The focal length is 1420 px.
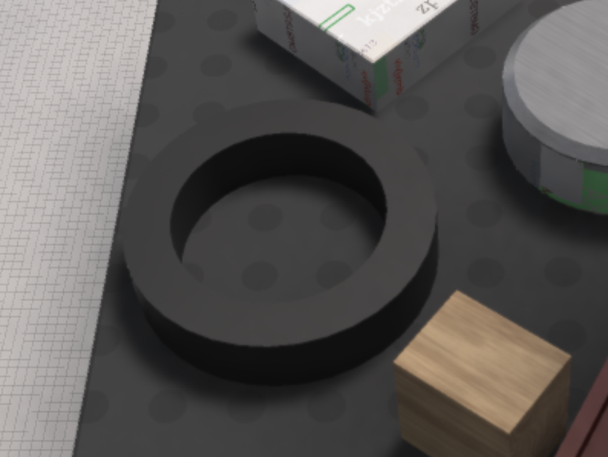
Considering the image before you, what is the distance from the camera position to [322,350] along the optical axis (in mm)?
465

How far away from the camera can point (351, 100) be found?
557 mm

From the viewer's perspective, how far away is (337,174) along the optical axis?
0.527 meters

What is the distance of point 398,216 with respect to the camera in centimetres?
48.7

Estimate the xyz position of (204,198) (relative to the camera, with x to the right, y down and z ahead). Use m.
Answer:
(-0.037, -0.011, 0.524)

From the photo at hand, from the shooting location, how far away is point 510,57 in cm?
51.6

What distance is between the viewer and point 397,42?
1.752 ft

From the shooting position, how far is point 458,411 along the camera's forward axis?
42.0 cm

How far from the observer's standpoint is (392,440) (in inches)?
18.14

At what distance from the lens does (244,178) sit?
532 millimetres
